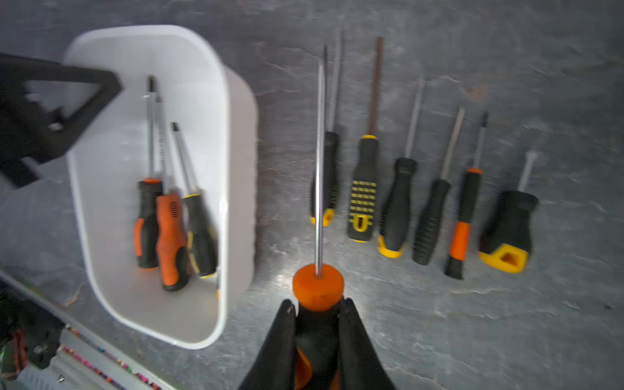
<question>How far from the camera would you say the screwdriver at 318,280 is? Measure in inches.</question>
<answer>roughly 3.3 inches</answer>
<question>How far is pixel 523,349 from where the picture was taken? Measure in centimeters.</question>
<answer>roughly 19.6 centimeters</answer>
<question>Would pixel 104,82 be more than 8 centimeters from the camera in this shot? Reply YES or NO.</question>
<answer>YES</answer>
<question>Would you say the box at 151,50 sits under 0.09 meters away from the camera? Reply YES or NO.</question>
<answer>NO</answer>
